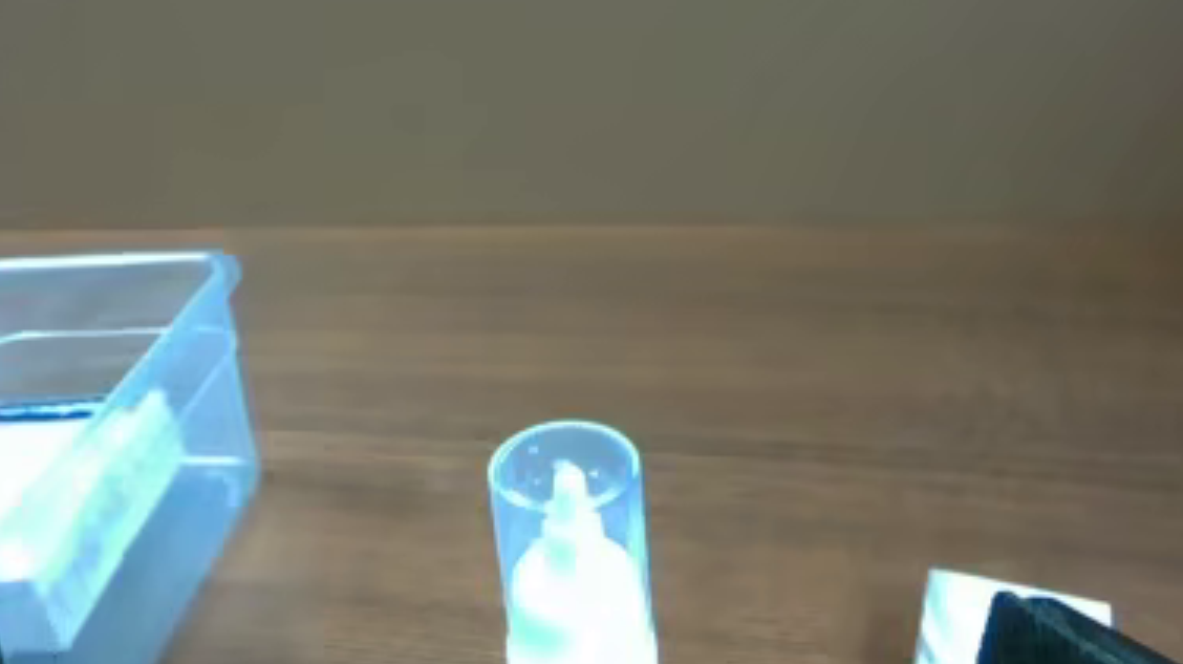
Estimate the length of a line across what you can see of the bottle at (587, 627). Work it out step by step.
Real span ~ 2.9 cm
Edge pixels: (508, 635), (652, 622)
Span in the image = sqrt((652 - 508)**2 + (635 - 622)**2) = 145 px
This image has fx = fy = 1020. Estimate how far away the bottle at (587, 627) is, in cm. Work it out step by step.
Distance from the camera = focal length * real span / span in the image = 1020 * 2.9 / 145 = 20.4 cm
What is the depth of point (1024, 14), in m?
0.517
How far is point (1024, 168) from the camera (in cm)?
55.4
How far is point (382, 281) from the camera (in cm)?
59.0
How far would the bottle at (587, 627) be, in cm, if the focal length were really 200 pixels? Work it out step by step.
Distance from the camera = focal length * real span / span in the image = 200 * 2.9 / 145 = 4.0 cm
